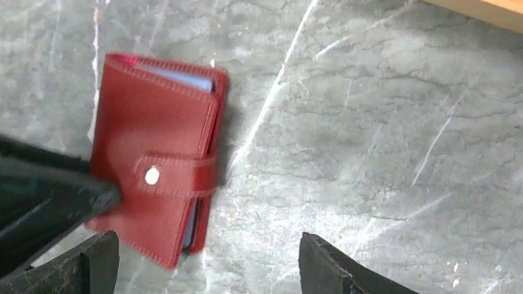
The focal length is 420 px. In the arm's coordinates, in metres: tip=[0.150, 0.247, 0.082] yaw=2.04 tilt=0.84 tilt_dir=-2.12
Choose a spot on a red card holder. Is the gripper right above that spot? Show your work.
Red card holder: pixel (158, 112)
Where the gripper would land: (288, 206)
Gap right in the picture ~ -0.064 m
Gap up in the picture ~ 0.046 m
Picture right, in the arm's axes = (cos(yaw), sin(yaw)) = (cos(2.04), sin(2.04)) = (-0.452, 0.892)
Picture up, in the arm's axes = (-sin(yaw), cos(yaw)) = (-0.892, -0.452)
Move = gap right * picture right + gap up * picture up = -0.064 * (-0.452, 0.892) + 0.046 * (-0.892, -0.452) = (-0.012, -0.078) m
Goal = tip + move = (0.150, 0.247) + (-0.012, -0.078) = (0.138, 0.169) m
Length of the move = sqrt((-0.012)**2 + (-0.078)**2) = 0.079 m
Lined up (within 0.02 m)? 0.079 >= 0.02, so no
